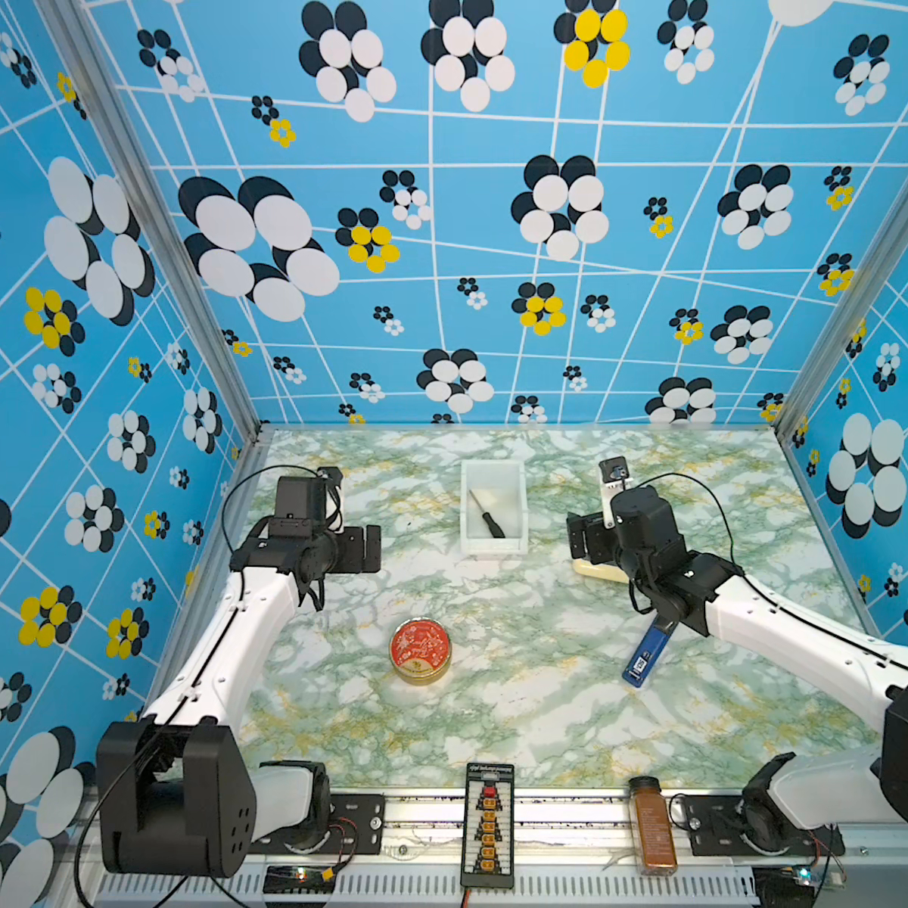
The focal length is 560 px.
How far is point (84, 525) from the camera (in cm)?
76.8
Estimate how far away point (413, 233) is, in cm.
92.9
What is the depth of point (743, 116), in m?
0.80
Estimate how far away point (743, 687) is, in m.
0.86
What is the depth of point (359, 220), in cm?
92.4
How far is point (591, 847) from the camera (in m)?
0.74
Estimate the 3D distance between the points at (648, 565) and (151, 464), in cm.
79.5
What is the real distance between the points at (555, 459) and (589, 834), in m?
0.67
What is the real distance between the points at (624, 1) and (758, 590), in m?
0.74
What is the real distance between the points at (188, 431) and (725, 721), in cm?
103.8
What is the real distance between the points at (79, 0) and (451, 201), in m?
0.52
